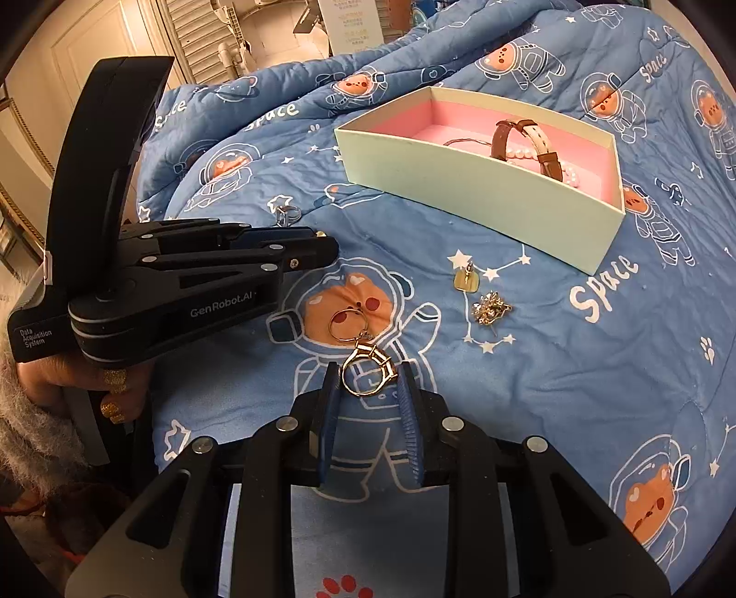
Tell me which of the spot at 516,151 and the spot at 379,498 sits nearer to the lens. the spot at 379,498
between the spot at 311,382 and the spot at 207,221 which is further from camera the spot at 207,221
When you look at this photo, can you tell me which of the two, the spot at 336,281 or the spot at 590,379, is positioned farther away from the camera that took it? the spot at 336,281
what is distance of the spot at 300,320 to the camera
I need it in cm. 14.3 cm
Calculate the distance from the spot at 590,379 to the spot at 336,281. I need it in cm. 14.3 cm
